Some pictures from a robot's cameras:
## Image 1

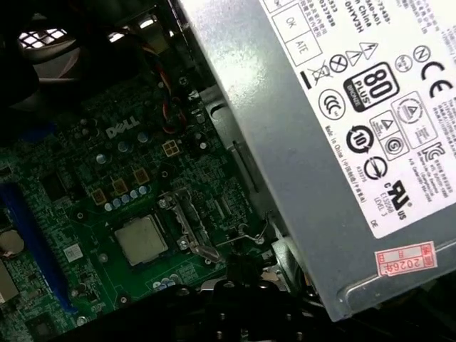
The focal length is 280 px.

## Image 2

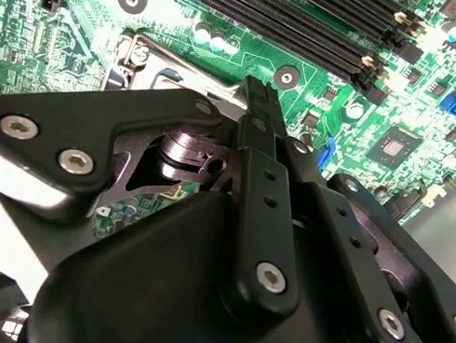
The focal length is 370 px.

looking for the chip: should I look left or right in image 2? Right
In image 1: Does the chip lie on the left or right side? Left
